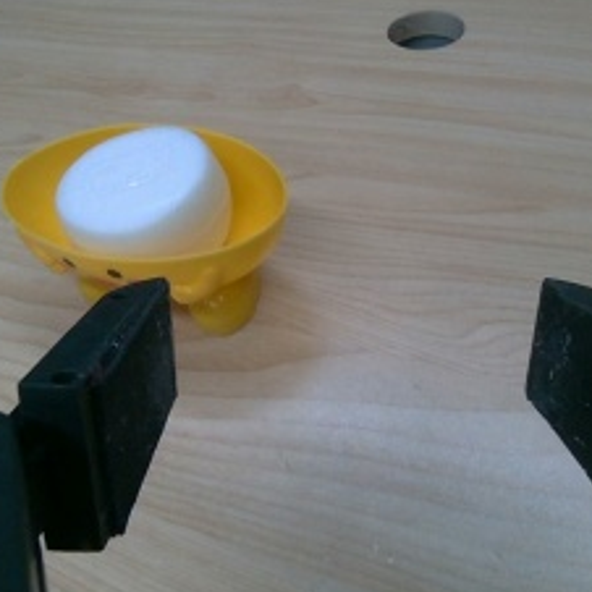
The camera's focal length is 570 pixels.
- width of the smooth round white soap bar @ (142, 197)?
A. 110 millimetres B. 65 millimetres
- B
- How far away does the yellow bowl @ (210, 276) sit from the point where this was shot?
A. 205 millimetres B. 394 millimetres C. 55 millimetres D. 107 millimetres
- A
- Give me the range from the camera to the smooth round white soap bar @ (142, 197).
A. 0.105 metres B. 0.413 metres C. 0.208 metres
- C
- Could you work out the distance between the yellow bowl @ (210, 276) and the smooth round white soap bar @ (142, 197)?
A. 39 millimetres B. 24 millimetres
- A
